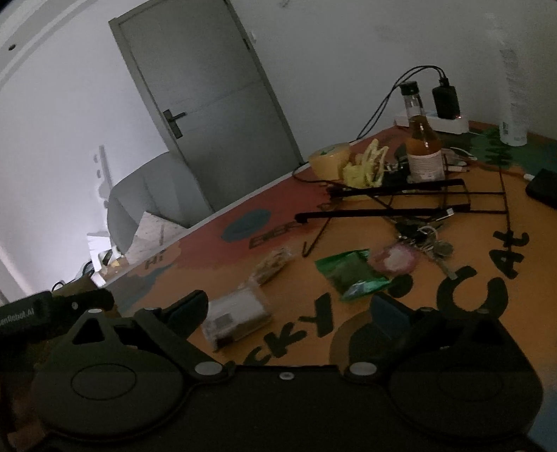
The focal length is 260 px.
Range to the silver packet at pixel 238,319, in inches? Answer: Somewhere near 9.4 inches.
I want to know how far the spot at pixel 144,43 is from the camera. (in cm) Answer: The depth is 138.2 centimeters.
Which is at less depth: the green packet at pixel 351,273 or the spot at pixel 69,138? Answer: The green packet at pixel 351,273, it seems.
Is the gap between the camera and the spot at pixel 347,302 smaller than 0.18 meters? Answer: no
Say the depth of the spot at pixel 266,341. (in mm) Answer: About 232 millimeters.
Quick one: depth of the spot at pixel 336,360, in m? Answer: Looks like 0.186 meters.
